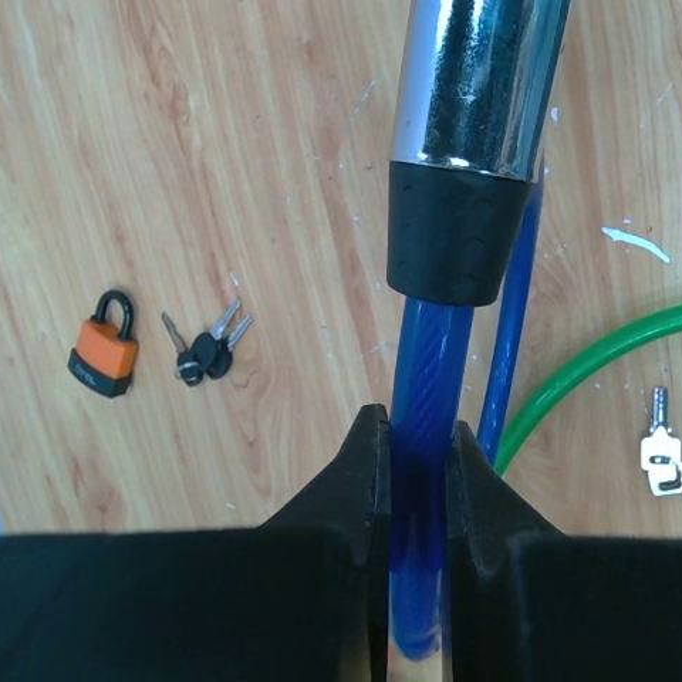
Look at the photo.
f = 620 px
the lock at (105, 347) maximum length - 0.071m.
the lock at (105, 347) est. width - 0.041m.
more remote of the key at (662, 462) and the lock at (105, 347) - The lock.
